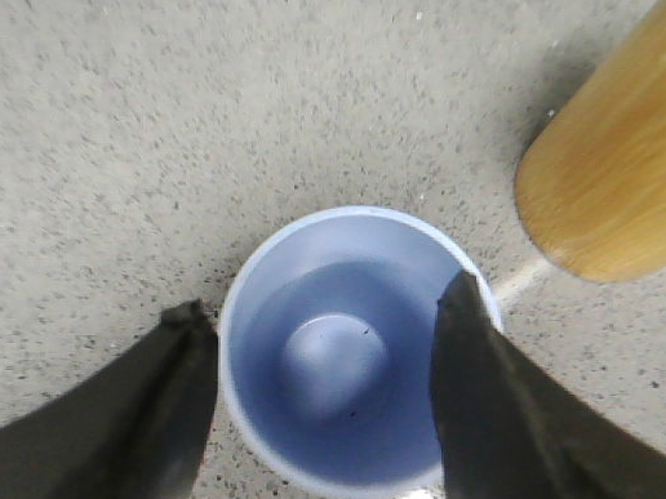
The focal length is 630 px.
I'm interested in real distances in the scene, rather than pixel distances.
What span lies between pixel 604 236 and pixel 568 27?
5.47 inches

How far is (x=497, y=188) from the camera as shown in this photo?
0.302 metres

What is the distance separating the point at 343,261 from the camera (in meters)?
0.211

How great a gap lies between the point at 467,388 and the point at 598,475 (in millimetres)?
36

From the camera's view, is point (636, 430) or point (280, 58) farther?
point (280, 58)

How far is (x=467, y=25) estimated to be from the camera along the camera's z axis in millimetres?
325

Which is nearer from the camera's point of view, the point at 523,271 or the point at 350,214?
the point at 350,214

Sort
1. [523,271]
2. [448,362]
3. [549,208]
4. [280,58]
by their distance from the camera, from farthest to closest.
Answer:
1. [280,58]
2. [523,271]
3. [549,208]
4. [448,362]

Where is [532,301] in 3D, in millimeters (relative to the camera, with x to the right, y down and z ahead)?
(90, 23, 289)

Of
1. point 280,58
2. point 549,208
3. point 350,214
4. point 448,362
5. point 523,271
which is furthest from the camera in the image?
point 280,58

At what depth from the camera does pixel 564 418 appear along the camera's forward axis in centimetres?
8.1

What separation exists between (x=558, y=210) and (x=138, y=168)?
0.616ft

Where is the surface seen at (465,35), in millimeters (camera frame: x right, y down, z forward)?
(69, -112, 324)

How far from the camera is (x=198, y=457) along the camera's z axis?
11.0cm

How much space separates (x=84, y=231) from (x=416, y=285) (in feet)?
0.517

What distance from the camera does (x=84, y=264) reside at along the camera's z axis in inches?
11.01

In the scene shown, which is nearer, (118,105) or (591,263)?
(591,263)

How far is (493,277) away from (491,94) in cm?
9.5

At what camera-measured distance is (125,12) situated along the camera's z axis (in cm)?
31.4

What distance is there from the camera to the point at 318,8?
322 mm

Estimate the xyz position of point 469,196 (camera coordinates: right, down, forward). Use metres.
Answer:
(0.065, -0.025, 0.300)

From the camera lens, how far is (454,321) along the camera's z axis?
0.114 m

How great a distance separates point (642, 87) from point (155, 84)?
0.708 ft
